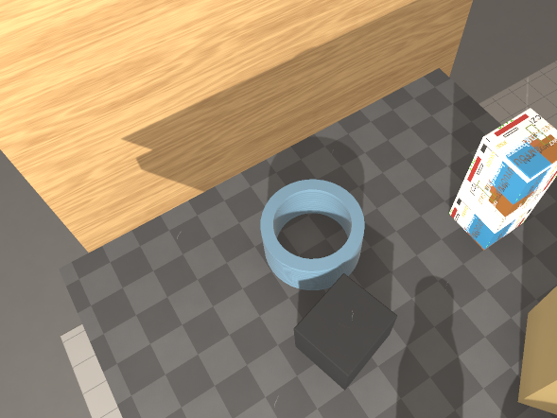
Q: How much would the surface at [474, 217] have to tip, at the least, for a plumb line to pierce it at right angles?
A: approximately 90 degrees
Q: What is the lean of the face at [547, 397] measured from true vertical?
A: approximately 0 degrees
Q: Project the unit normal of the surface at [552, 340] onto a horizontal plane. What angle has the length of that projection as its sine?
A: approximately 90 degrees
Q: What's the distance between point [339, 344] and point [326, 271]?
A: approximately 0.073 m
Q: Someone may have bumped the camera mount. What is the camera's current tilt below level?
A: approximately 60 degrees
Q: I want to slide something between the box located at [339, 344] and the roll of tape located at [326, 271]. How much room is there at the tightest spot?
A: approximately 0.012 m
